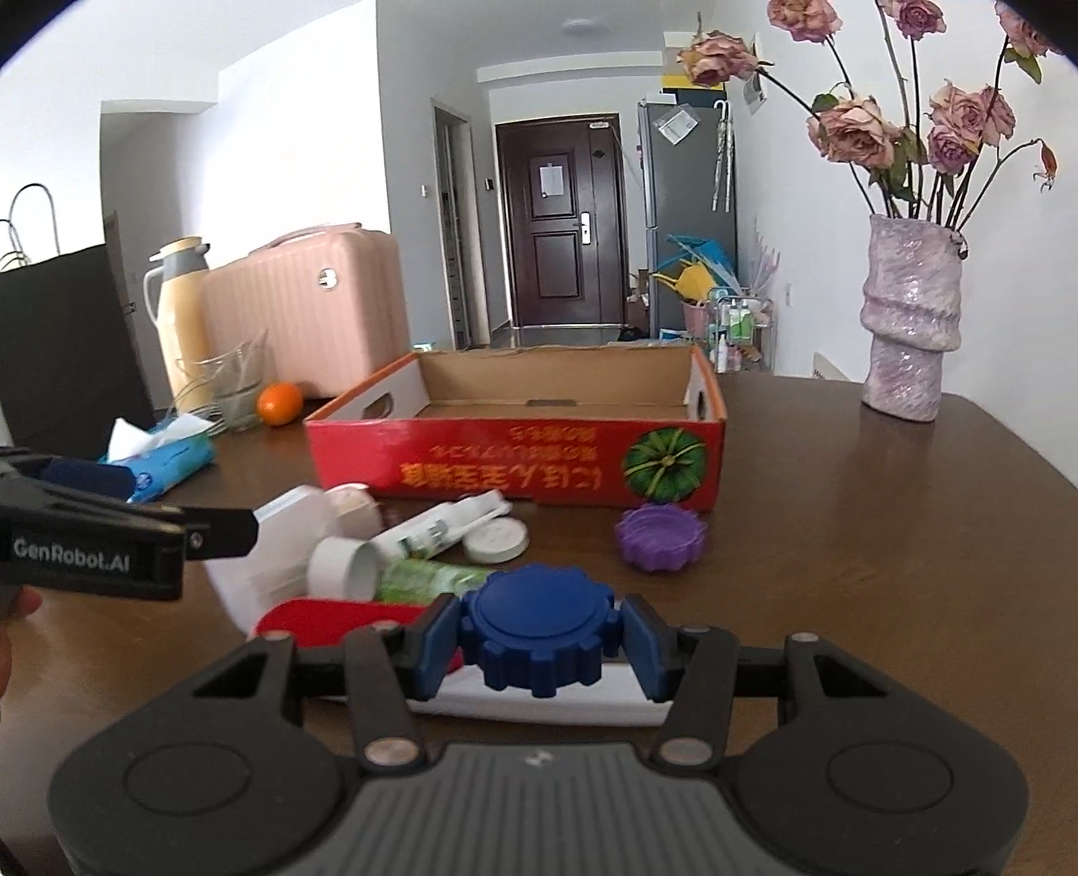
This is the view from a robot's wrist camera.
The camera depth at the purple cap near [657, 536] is 29.6 cm.
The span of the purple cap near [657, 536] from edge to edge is 5.2 cm.
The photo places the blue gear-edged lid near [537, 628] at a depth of 12.0 cm.
